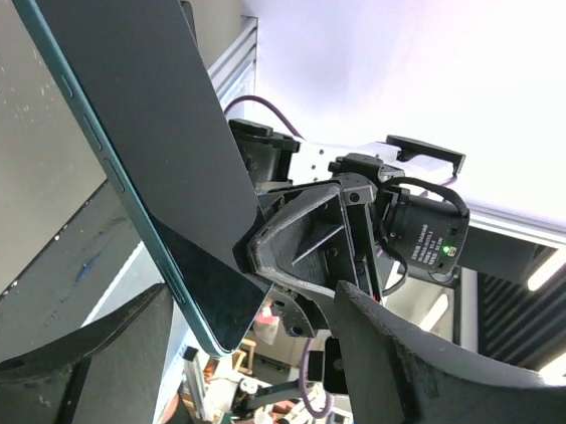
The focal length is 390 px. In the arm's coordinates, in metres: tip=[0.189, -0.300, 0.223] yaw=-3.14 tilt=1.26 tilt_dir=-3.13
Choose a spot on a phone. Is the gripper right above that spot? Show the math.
Phone: pixel (122, 58)
Where the gripper would land: (211, 280)
Error right in the image ≈ 0.027 m (measured parallel to the ground, though from here the point appears left of the landing spot)
Error up in the image ≈ 0.070 m
Image right, in the arm's axes = (cos(yaw), sin(yaw)) = (cos(-3.14), sin(-3.14)) = (-1.000, -0.002)
Image up, in the arm's axes = (-sin(yaw), cos(yaw)) = (0.002, -1.000)
Move = error right * image right + error up * image up = 0.027 * (-1.000, -0.002) + 0.070 * (0.002, -1.000) = (-0.027, -0.070) m
New position = tip + move = (0.189, -0.300) + (-0.027, -0.070) = (0.162, -0.370) m
Length of the move = sqrt((-0.027)^2 + (-0.070)^2) = 0.075 m
Lined up (within 0.02 m)? 0.075 >= 0.02, so no
